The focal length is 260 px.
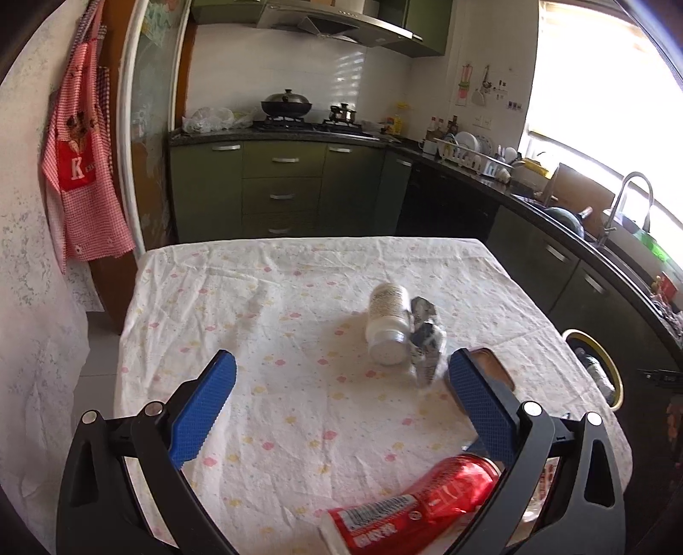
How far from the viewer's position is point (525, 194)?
1.082 metres

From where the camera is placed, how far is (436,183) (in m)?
1.194

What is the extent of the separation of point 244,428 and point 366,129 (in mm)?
1974

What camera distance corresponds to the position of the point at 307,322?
290 mm

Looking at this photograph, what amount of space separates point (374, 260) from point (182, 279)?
276 mm

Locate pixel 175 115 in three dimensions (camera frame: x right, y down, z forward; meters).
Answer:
(-1.019, -1.033, 1.160)

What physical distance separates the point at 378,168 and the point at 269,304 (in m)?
1.512

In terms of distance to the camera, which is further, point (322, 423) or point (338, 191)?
point (338, 191)

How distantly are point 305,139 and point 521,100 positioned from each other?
1.373 metres

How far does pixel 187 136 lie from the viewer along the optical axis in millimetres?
1050

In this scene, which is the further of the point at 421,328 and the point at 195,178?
the point at 195,178

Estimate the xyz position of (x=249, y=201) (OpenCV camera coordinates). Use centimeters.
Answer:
(-51.1, -45.4, 138.9)

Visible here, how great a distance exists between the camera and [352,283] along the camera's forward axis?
0.360m

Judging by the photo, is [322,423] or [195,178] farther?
[195,178]

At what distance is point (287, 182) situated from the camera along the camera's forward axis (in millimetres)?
1416

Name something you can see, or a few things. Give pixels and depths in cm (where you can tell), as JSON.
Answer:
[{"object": "crushed red can", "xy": [418, 504]}, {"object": "crumpled foil wrapper", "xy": [424, 342], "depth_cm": 21.8}, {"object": "red apron", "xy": [80, 170]}, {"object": "white spotted cloth", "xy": [299, 384], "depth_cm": 22.4}, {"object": "brown tray", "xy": [495, 372]}, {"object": "white bottle", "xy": [386, 325], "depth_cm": 24.5}]

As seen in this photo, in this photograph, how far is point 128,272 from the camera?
29.16 inches

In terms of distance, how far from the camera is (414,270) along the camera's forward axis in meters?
0.409
